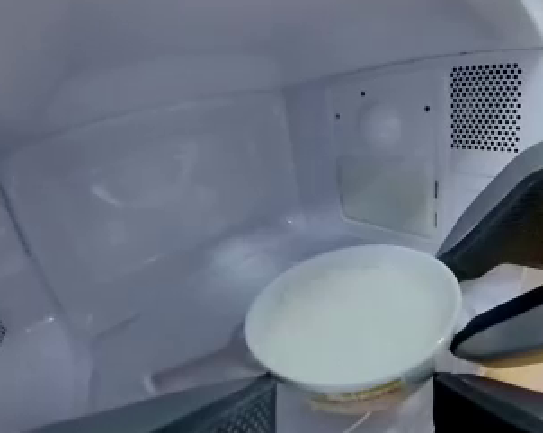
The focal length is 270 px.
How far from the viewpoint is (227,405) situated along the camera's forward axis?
0.207 ft

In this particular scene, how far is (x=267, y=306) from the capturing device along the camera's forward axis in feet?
0.372

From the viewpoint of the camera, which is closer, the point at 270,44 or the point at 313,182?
the point at 270,44

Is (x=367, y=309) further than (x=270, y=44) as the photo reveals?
No

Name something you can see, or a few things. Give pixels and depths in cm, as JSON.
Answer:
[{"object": "white bowl", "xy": [355, 318], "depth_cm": 9.6}]

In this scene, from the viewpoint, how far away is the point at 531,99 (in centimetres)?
10.6

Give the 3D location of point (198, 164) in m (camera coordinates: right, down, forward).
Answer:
(-0.075, -0.053, 0.289)

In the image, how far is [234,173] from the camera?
31.1 cm

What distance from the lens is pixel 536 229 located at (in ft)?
0.306

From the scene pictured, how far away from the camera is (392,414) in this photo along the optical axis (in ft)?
0.339

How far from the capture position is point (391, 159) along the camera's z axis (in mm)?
207

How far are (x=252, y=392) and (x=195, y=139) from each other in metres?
0.254

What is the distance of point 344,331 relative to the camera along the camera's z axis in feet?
0.302

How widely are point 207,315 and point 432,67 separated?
0.835ft

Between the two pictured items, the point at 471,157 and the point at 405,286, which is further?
the point at 471,157

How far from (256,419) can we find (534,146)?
176mm

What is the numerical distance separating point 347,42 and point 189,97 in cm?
15.5

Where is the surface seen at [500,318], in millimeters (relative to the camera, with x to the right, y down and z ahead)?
(86, 39, 74)
